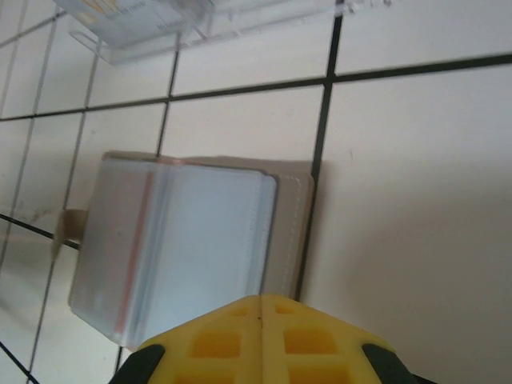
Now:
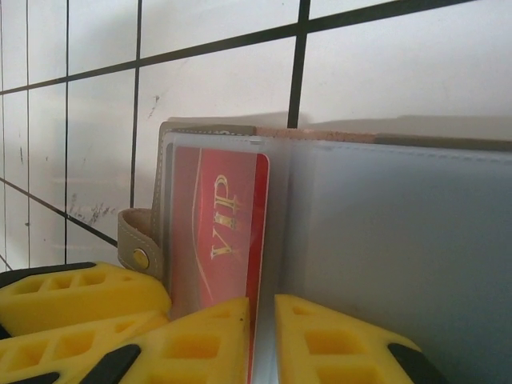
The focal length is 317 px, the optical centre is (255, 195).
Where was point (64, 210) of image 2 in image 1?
[11, 214]
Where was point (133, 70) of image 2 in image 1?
[80, 114]
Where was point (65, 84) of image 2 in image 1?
[30, 121]
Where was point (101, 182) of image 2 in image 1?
[45, 191]
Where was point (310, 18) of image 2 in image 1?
[172, 97]
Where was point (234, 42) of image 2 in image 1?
[138, 104]
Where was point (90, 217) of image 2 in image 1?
[32, 217]
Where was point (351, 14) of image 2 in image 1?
[188, 98]
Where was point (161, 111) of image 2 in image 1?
[94, 141]
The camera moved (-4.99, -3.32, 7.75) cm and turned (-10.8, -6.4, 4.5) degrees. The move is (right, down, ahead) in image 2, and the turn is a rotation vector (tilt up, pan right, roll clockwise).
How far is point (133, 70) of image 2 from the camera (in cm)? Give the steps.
In image 1: (80, 114)
Lens distortion: small
Without the rotation = (80, 114) rotated by (10.8, 6.4, -4.5) degrees = (106, 66)
Shift in x = 106 − 133 = -27 px
Pixels from centre = 106 − 255 = -149 px
Depth = (focal length × move right − pixels from centre × move ahead) / shift = (317 × (-4.99) − (-149) × 7.75) / (-27) = (-1581.83 − (-1154.75)) / (-27) = -427.08 / (-27) = 15.8 cm
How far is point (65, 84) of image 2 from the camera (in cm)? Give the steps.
In image 1: (30, 121)
Lens distortion: small
Without the rotation = (30, 121) rotated by (10.8, 6.4, -4.5) degrees = (62, 79)
Shift in y = 79 − 84 = -5 px, too small to triangulate
Estimated depth ≈ 22.6 cm
